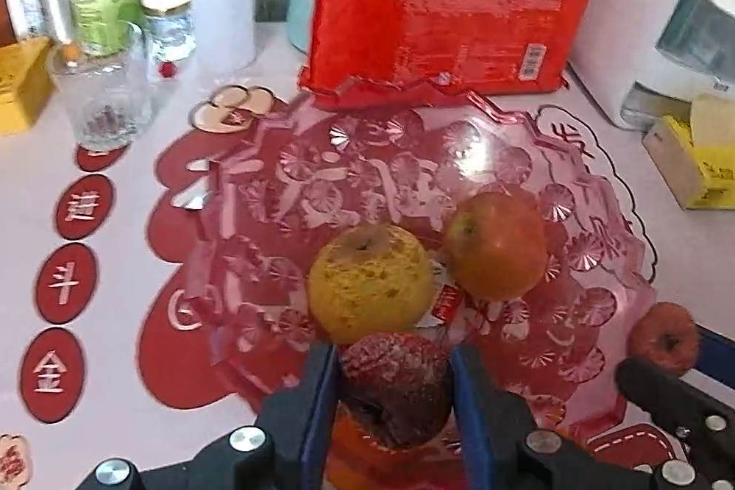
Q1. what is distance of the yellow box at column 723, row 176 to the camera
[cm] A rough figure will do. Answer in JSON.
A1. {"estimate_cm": 37}

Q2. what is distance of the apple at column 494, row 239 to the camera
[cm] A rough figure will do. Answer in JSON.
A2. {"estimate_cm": 26}

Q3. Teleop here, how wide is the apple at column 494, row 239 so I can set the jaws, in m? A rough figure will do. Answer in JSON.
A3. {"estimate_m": 0.06}

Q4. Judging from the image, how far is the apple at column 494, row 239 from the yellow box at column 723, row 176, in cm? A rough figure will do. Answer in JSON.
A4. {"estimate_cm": 31}

